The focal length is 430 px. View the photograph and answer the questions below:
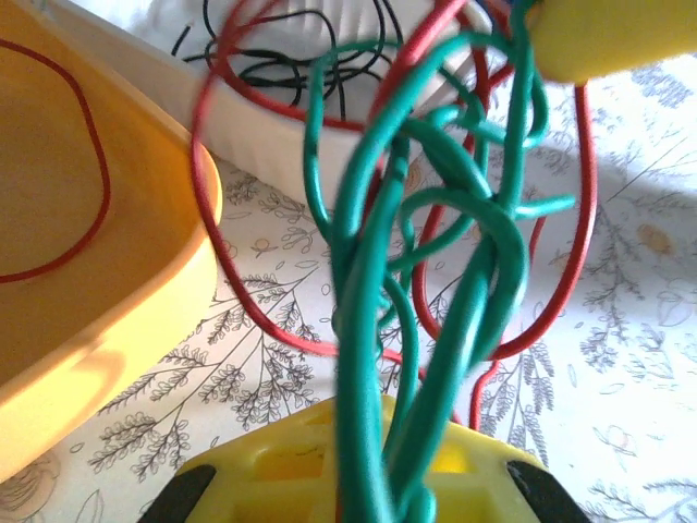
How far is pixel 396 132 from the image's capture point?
7.1cm

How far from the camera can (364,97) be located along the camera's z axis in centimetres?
28.3

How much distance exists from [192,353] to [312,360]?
5.2 cm

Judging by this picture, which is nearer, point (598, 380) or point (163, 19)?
point (598, 380)

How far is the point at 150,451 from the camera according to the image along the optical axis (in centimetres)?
16.1

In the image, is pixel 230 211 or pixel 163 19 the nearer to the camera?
pixel 230 211

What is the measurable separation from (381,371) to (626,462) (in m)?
0.110

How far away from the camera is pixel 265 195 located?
0.236m

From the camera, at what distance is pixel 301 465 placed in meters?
0.073

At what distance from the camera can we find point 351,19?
295 mm

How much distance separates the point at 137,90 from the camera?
0.174 metres

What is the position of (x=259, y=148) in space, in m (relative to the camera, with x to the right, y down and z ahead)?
(-0.044, -0.054, 0.201)

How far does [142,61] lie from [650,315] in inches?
10.99

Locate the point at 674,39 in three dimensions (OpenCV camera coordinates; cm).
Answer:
(5.7, -3.9, 7.4)

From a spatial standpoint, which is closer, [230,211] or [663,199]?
[230,211]

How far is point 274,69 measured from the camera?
291 millimetres

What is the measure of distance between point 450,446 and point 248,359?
0.130 metres
